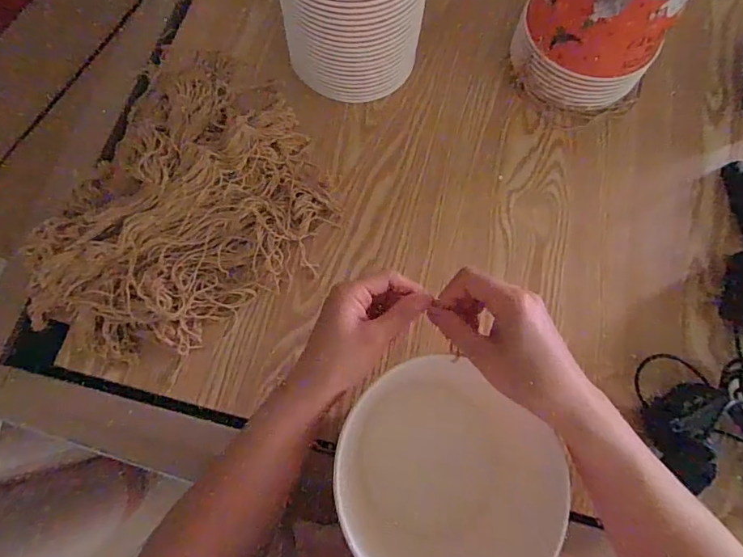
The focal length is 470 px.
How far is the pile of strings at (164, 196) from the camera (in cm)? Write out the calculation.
Edges: (282, 100), (83, 353)
True size ≈ 35.2 cm
Apparent size = √((282 − 83)² + (353 − 100)²) = 322 px
Depth = focal length × true size ÷ apparent size = 470 × 35.2 ÷ 322 = 51.4 cm
